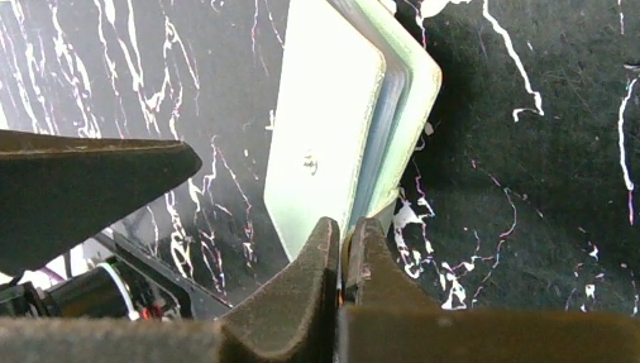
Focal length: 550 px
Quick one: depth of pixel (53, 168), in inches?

Approximately 7.0in.

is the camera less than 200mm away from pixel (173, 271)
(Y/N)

N.

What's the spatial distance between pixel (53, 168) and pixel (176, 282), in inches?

Approximately 10.1in.

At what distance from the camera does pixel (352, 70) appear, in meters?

Approximately 0.161m.

